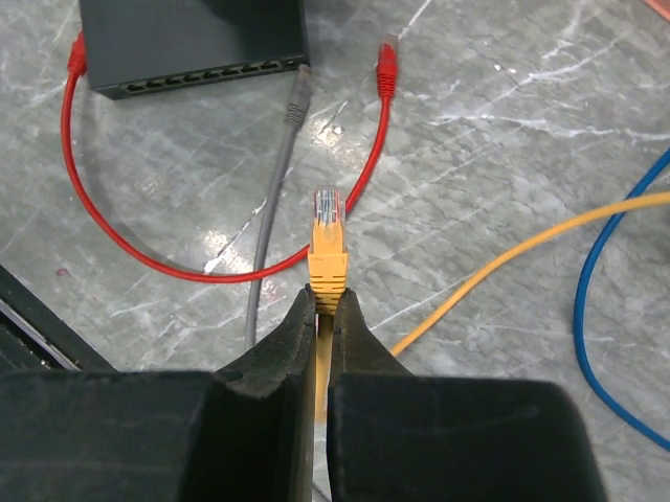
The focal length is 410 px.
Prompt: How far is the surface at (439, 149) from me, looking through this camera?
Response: I'd say 295 mm.

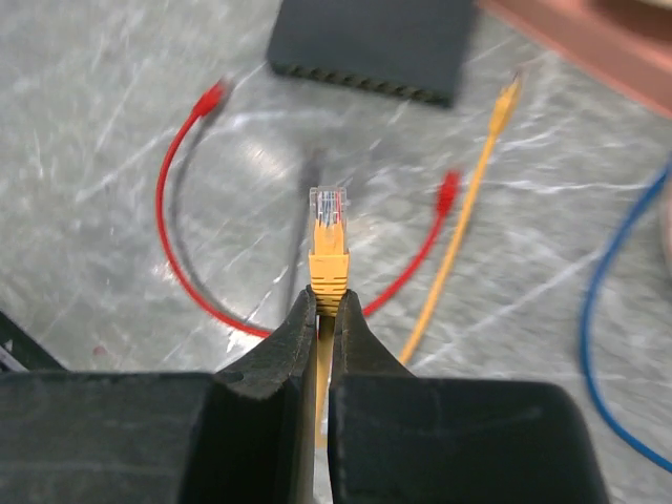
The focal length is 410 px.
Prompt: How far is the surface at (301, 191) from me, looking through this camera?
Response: I'd say 347 mm.

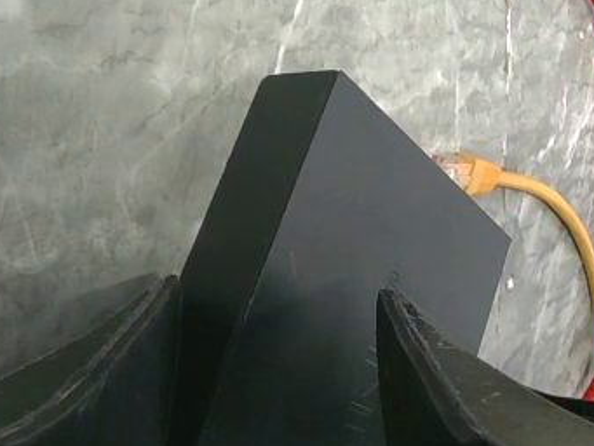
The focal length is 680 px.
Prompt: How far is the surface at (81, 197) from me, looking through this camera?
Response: I'd say 140 mm.

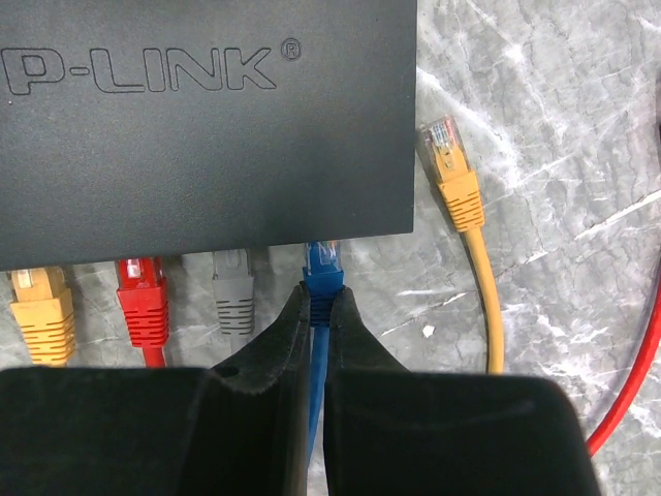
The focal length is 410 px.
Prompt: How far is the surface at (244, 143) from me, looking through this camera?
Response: I'd say 112 mm.

